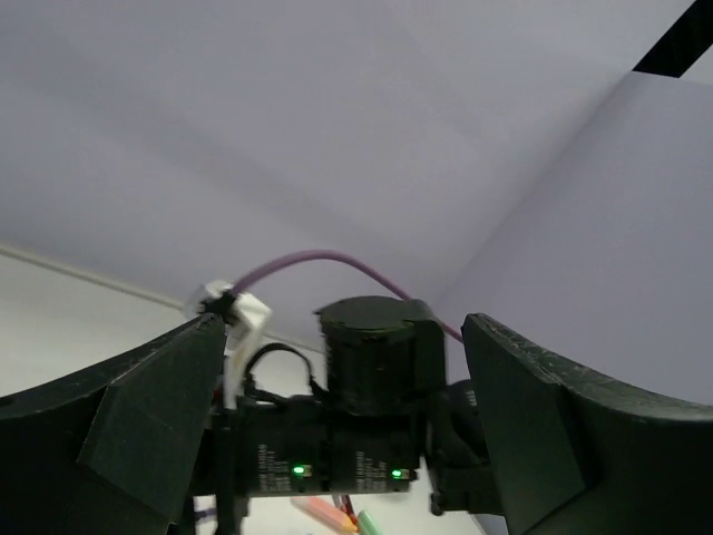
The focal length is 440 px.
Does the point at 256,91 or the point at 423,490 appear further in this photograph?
the point at 423,490

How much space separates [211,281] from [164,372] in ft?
2.38

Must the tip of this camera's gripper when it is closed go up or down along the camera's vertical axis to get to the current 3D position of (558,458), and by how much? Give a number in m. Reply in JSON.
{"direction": "down", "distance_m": 0.018}

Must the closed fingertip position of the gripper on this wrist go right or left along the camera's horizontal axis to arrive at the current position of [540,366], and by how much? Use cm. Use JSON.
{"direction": "right", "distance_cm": 4.5}

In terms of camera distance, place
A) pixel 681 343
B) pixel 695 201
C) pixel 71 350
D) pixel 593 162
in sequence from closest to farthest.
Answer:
pixel 71 350 < pixel 681 343 < pixel 695 201 < pixel 593 162

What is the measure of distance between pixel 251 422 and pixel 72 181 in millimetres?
537

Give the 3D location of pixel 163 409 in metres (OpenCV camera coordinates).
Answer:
(-0.047, 0.032, 0.104)

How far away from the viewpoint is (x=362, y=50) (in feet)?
2.27

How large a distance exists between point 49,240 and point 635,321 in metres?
0.99

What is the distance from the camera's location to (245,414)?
26.0cm

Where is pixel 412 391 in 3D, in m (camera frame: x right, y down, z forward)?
(0.030, 0.068, 0.250)

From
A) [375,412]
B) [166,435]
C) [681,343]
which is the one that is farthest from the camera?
[681,343]

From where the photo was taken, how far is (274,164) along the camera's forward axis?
2.401 feet

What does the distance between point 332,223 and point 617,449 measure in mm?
807

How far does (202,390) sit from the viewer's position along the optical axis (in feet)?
0.42

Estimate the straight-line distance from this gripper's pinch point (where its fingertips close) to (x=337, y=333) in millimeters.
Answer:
86

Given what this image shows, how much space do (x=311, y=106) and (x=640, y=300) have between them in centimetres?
68.6

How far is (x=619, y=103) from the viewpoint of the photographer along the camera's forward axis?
3.141ft

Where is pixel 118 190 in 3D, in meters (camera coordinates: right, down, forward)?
(-0.359, -0.125, 0.644)

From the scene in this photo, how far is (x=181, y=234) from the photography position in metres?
0.72

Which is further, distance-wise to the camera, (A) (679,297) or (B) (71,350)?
(A) (679,297)

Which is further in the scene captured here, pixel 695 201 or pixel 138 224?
pixel 695 201

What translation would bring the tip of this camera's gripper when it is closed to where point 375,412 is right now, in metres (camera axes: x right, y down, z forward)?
(0.015, 0.062, 0.096)

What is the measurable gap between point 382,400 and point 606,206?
85.6 cm

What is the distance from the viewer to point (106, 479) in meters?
0.08

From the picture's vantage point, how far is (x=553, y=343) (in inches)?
34.92

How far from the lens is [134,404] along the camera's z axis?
90mm
